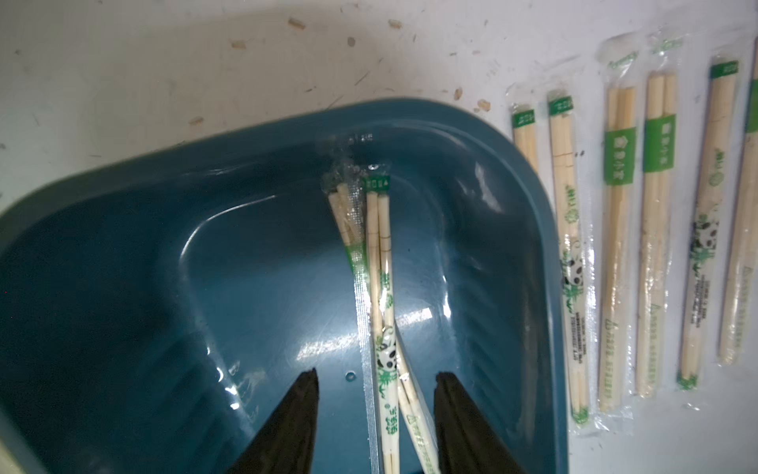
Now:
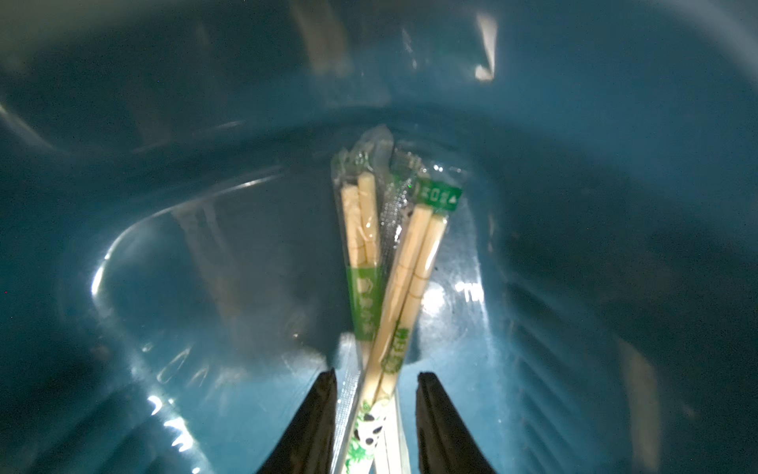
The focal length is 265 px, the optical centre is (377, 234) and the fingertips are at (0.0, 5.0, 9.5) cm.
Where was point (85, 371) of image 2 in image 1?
[166, 320]
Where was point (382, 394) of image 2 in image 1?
[386, 324]
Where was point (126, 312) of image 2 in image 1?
[195, 279]
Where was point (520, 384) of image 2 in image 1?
[470, 356]
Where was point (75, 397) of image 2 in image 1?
[157, 339]
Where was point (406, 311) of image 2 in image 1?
[382, 261]
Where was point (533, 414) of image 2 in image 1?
[480, 376]
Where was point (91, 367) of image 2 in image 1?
[170, 317]
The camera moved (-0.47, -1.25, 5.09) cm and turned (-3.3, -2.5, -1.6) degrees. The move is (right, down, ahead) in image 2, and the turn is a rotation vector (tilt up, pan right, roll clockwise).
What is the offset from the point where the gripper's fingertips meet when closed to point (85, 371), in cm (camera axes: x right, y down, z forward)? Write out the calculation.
In image 1: (166, 320)
Lens distortion: small
Without the rotation = (166, 320) rotated by (3.3, 2.5, 1.6) degrees = (185, 295)
Parallax in x = 185 − 85 = 100 px
Pixels from centre = 185 − 377 = -192 px
Depth = (focal length × move right − pixels from centre × move ahead) / parallax = (265 × (-0.47) − (-192) × 5.09) / 100 = (-124.55 − (-977.28)) / 100 = 852.73 / 100 = 8.5 cm
Right of the camera ≈ -9.4 cm
Down from the camera ≈ 4.1 cm
From the fingertips = (right, down, depth) − fingertips = (-9.4, 4.1, 8.5) − (0.0, 5.0, 9.5) = (-9.4, -0.9, -1.0) cm
Is that point where the fingertips would close? no
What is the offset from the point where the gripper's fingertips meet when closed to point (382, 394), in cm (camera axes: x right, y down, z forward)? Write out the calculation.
In image 1: (386, 324)
Lens distortion: small
Without the rotation = (386, 324) rotated by (3.3, 2.5, 1.6) degrees = (395, 308)
Parallax in y = 308 − 394 = -86 px
Pixels from centre = 308 − 234 = 74 px
Depth = (focal length × move down − pixels from centre × move ahead) / parallax = (265 × (-1.25) − 74 × 5.09) / (-86) = (-331.25 − 376.66) / (-86) = -707.91 / (-86) = 8.2 cm
Right of the camera ≈ 0.1 cm
Down from the camera ≈ 4.6 cm
From the fingertips = (right, down, depth) − fingertips = (0.1, 4.6, 8.2) − (0.0, 5.0, 9.5) = (0.1, -0.4, -1.3) cm
Is that point where the fingertips would close? yes
